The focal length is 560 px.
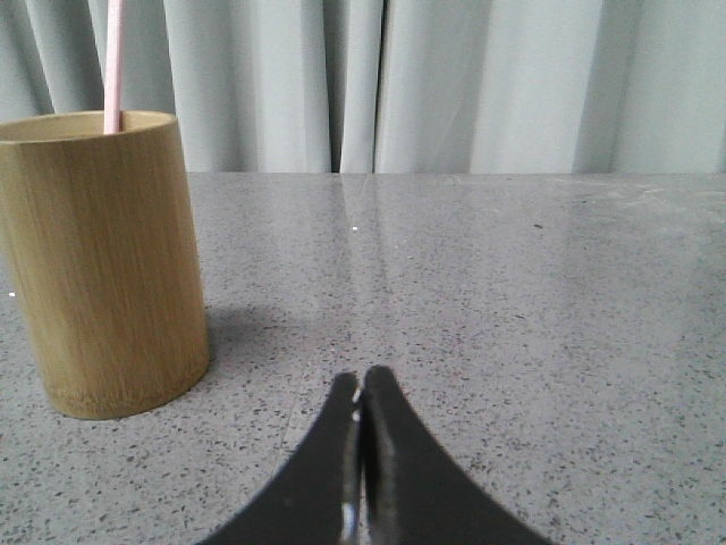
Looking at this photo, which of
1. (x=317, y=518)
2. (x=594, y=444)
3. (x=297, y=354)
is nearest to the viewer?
(x=317, y=518)

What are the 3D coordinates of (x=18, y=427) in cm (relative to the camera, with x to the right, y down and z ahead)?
(-15.4, 7.6, 25.5)

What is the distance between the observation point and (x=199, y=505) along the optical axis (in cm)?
21.2

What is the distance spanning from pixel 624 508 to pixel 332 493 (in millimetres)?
182

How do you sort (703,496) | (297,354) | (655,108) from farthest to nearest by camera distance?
(655,108), (297,354), (703,496)

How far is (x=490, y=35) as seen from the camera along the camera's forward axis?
63.6 cm

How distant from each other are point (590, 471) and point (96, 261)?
21.6 centimetres

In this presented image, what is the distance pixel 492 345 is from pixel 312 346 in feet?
0.33

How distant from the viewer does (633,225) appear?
0.49 meters

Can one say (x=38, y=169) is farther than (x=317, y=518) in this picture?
Yes

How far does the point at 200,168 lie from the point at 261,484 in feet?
1.80

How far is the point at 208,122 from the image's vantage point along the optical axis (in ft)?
2.25

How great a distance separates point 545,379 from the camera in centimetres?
28.2

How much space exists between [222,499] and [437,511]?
173 millimetres

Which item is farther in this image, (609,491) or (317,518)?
(609,491)

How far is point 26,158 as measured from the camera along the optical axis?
21.1 cm

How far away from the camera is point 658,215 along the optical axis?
514mm

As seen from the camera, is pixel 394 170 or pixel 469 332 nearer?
pixel 469 332

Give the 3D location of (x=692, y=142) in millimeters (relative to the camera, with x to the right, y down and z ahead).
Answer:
(377, -132, 638)

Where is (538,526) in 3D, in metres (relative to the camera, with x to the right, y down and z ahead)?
(0.064, 0.095, 0.201)

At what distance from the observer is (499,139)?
67.6cm

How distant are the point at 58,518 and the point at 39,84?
2.105ft

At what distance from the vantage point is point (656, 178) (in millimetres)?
631
